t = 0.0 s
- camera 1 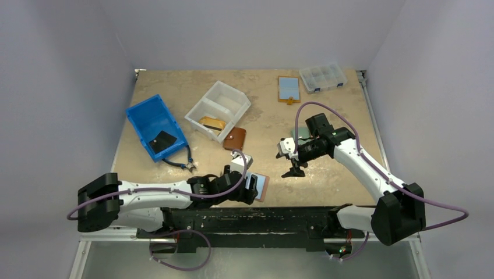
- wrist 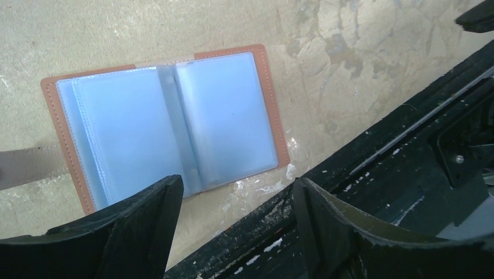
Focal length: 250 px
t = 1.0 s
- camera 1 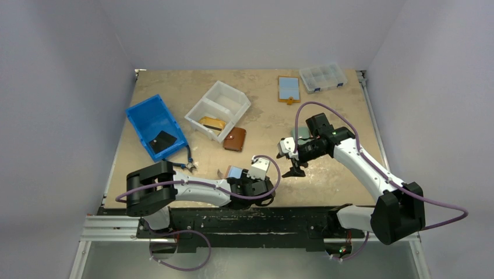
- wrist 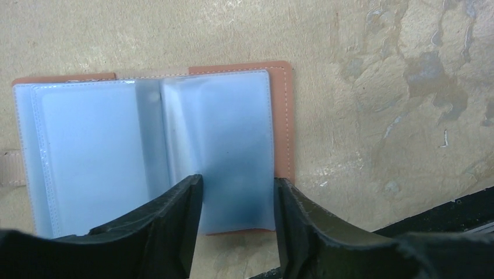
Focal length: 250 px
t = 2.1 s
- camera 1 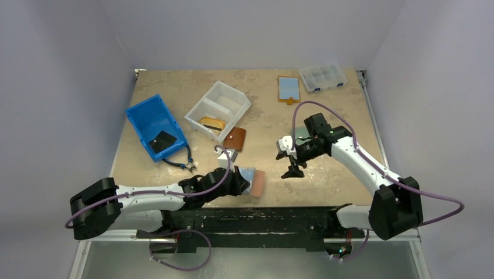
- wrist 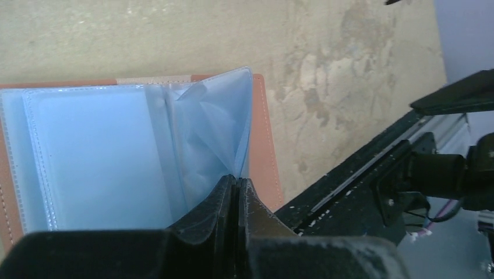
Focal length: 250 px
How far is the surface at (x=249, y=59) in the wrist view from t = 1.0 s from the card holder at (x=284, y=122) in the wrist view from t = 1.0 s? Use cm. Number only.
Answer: 4
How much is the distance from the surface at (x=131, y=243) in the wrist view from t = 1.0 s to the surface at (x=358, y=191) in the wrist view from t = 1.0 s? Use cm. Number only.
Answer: 14
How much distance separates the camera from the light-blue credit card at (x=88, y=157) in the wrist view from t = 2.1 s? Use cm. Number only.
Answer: 14
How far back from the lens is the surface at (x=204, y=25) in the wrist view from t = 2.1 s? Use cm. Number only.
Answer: 21
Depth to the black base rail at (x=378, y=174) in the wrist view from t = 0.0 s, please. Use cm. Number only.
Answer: 25
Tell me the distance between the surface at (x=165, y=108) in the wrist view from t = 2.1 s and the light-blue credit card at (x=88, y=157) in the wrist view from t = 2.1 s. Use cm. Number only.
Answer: 5
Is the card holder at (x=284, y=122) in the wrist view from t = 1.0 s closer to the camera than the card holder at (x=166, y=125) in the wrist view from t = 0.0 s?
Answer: Yes.
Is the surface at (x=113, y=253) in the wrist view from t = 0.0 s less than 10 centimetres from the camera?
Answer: Yes.
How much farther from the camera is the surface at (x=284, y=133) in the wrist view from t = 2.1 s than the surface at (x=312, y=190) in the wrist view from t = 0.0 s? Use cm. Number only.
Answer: 14
